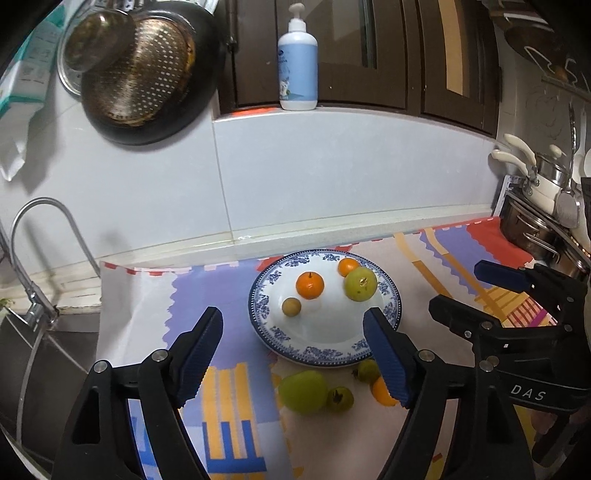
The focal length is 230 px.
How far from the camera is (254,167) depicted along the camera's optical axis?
0.325 metres

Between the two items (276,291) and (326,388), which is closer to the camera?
(326,388)

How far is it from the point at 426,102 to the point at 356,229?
34.1 centimetres

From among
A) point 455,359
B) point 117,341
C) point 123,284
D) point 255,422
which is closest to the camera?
point 255,422

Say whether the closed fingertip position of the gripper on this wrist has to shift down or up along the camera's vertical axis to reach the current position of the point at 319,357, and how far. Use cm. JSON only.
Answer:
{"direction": "down", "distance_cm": 9.1}

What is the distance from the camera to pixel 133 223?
0.326 metres

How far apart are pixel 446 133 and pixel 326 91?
0.844 feet

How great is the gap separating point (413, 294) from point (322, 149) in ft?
0.895

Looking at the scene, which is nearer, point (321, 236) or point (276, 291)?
point (276, 291)

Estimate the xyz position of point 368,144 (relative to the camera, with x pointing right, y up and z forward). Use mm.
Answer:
(126, 178, 336)

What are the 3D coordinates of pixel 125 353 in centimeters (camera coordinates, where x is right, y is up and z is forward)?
(-25.2, -15.5, 24.7)

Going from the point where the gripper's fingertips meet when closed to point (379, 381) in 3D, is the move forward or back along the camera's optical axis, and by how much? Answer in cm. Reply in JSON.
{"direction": "forward", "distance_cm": 6.9}

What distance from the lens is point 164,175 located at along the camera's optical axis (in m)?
0.296

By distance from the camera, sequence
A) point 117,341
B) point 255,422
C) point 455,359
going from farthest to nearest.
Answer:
point 117,341
point 455,359
point 255,422

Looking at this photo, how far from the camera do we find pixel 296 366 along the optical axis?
0.247 meters

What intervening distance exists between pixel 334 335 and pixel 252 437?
16.4 cm

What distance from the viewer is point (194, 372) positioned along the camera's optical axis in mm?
74

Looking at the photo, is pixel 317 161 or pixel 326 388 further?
pixel 317 161

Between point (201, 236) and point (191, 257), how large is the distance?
0.138 feet

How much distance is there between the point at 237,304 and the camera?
327mm

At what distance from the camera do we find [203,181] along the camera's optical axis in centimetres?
31.9

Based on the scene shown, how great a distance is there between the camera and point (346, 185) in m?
0.375

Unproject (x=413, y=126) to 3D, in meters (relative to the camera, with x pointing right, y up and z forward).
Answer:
(0.220, 0.226, 0.325)

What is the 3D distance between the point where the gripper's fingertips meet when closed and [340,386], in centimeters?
16.0

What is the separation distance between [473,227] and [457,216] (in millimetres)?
71

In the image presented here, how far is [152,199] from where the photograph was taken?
1.026 ft

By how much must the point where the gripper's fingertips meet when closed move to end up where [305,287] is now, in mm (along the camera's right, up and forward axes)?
(18, -17, 187)
